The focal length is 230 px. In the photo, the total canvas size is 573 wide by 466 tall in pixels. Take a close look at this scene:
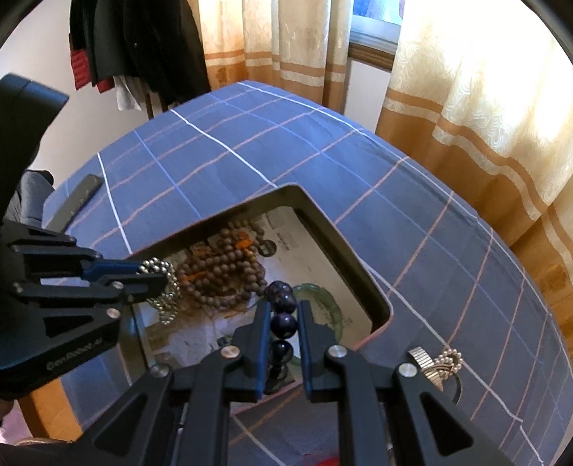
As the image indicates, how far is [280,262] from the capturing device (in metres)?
0.219

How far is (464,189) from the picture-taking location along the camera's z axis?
1.639ft

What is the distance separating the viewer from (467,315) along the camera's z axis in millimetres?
184

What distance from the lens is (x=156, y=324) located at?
0.585 ft

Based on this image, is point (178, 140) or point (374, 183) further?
point (178, 140)

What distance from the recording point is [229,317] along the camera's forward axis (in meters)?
0.188

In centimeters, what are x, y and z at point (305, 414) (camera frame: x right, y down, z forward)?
(1.6, 14.4, 14.3)

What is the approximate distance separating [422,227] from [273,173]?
19.6cm

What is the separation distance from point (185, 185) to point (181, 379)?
0.259 m

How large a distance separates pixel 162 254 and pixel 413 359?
255mm

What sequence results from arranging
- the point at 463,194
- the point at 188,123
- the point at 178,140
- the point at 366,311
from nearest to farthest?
the point at 366,311, the point at 178,140, the point at 188,123, the point at 463,194

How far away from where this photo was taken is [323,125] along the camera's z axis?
1.141ft

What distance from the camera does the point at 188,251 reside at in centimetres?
21.1

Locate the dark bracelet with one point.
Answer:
(284, 312)

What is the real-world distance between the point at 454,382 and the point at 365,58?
2.708 ft

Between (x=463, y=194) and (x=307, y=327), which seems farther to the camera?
(x=463, y=194)

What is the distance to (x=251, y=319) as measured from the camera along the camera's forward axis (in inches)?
7.39

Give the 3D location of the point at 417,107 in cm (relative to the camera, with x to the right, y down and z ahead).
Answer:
(37.2, -36.3, 51.0)
